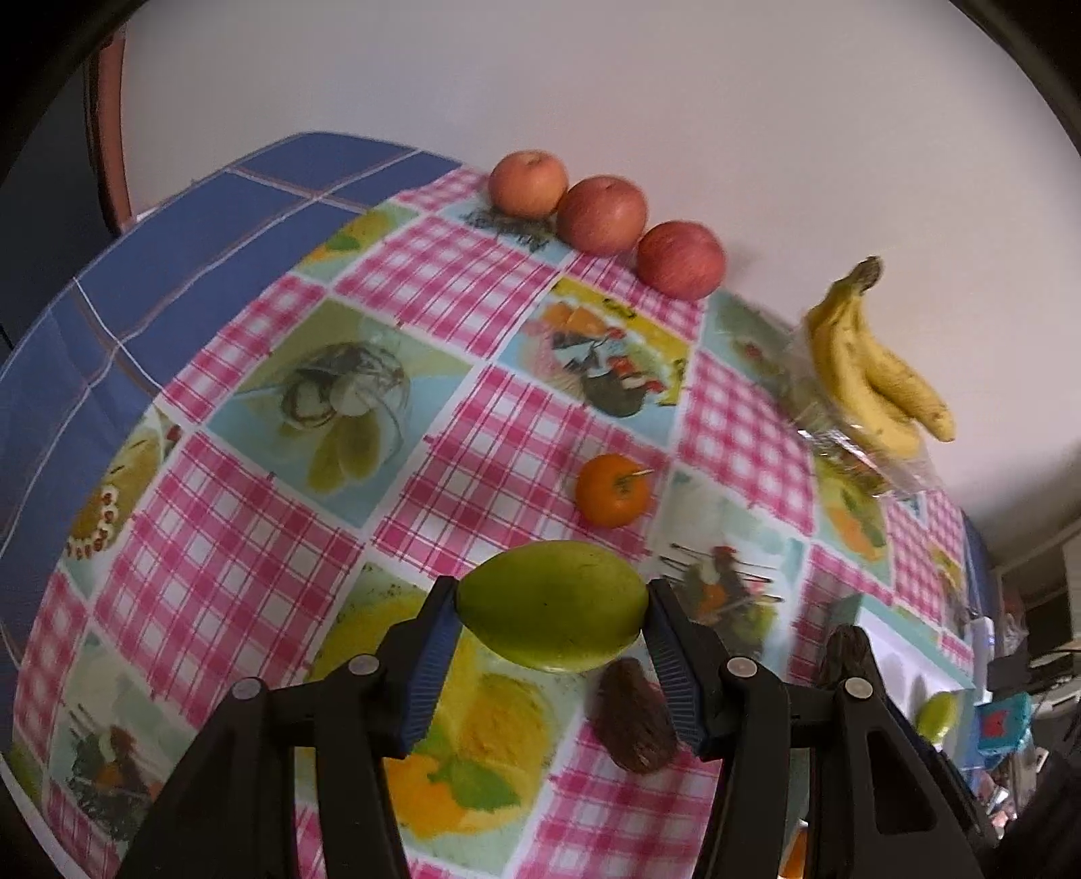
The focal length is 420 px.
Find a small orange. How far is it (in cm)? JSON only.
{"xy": [613, 486], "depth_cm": 18.9}
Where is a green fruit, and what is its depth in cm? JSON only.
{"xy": [553, 606], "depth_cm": 9.7}
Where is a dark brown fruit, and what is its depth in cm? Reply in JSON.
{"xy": [632, 725], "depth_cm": 14.5}
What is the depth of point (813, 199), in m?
0.264
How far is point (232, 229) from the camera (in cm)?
23.1
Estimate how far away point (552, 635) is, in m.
0.097
